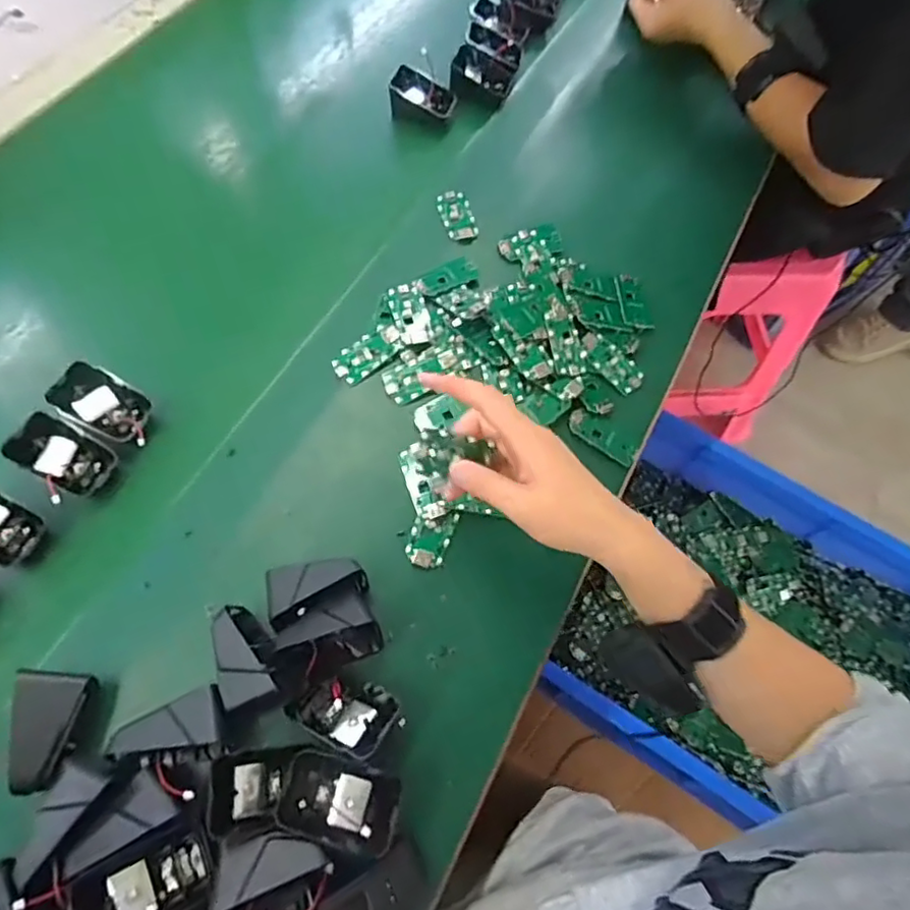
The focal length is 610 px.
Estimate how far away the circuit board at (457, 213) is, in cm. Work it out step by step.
Opposite edges: (447, 191), (466, 243)
True span ≈ 5.5 cm
Span in the image = √((466 − 447)² + (243 − 191)²) = 55 px
Depth = focal length × true span ÷ span in the image = 610 × 5.5 ÷ 55 = 61.0 cm
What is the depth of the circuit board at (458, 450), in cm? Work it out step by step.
Opposite edges: (427, 456), (502, 457)
True span ≈ 5.1 cm
Span in the image = √((502 − 427)² + (457 − 456)²) = 75 px
Depth = focal length × true span ÷ span in the image = 610 × 5.1 ÷ 75 = 41.5 cm
